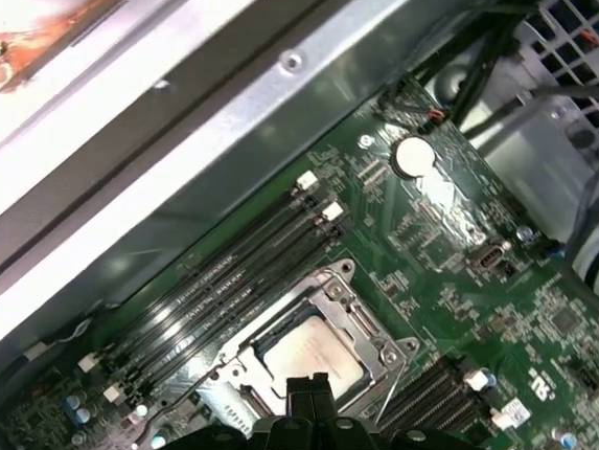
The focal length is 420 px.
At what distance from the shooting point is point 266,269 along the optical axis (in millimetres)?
226

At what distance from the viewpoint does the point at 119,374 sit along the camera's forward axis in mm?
215

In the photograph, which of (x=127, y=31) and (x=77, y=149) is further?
(x=127, y=31)

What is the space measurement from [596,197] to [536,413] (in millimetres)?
125

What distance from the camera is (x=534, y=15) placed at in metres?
0.220

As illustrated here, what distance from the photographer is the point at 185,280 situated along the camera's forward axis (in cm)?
22.5

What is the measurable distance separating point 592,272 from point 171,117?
250 mm

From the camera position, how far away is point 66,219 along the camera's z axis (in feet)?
0.257

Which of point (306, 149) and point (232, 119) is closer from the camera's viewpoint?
point (232, 119)

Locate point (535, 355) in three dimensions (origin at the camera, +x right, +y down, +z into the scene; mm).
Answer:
(131, 72, 230)

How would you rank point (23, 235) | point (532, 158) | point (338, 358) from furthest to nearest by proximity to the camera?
point (532, 158)
point (338, 358)
point (23, 235)

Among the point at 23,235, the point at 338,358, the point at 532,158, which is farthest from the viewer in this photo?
the point at 532,158

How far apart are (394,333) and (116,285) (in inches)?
5.80

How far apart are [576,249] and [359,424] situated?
0.505 feet

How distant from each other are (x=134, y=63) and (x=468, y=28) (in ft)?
0.661

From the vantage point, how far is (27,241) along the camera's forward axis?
0.077 meters

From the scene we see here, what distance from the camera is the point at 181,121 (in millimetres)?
78

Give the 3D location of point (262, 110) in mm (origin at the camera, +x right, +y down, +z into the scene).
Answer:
(-7, -22, 79)

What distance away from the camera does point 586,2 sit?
193 millimetres

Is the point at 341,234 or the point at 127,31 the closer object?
the point at 341,234

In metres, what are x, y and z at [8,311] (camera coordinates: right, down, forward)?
(-0.056, 0.017, 0.077)

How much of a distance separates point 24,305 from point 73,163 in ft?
0.095

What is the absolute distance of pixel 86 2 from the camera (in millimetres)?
242
